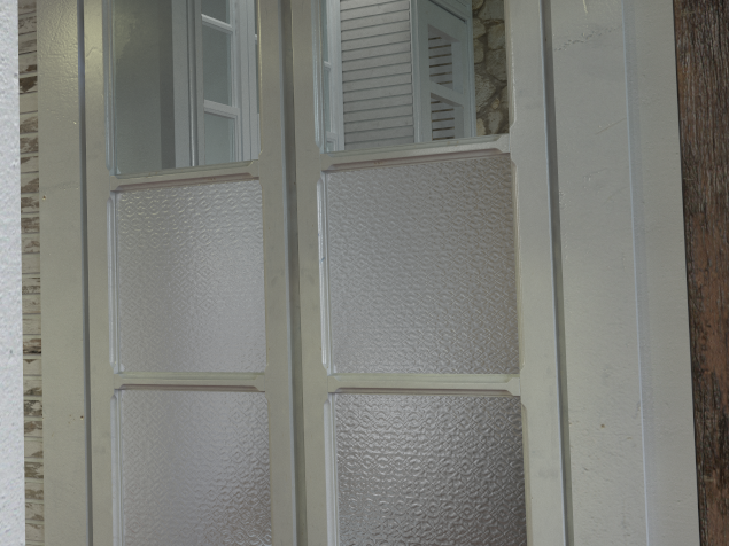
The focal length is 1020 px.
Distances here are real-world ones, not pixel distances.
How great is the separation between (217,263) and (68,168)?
434mm

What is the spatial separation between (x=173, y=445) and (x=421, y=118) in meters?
0.83

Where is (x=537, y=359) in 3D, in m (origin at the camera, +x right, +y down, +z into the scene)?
(0.29, 0.14, 1.70)

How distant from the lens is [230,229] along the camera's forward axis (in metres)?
2.00

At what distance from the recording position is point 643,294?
1.64 m

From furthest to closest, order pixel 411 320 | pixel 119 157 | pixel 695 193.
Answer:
pixel 119 157 → pixel 411 320 → pixel 695 193

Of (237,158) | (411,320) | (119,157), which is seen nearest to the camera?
(411,320)

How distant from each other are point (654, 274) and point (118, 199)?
1.11 m

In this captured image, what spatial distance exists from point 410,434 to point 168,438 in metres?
0.54

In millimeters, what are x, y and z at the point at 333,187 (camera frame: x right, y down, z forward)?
(-58, -160, 1895)

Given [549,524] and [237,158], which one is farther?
[237,158]

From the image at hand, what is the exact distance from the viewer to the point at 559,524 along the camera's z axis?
1686mm

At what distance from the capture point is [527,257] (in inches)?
67.3

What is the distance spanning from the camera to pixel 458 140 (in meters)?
1.78

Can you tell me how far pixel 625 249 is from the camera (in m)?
1.64

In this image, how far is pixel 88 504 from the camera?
7.07 ft

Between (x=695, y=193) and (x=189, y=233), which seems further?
(x=189, y=233)

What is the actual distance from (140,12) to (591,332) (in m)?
1.15

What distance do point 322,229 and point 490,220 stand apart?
0.33m

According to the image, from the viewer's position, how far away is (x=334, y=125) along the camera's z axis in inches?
74.6

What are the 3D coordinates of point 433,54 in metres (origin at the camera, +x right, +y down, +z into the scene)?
(0.12, -0.39, 1.80)

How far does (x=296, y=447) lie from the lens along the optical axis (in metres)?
1.94
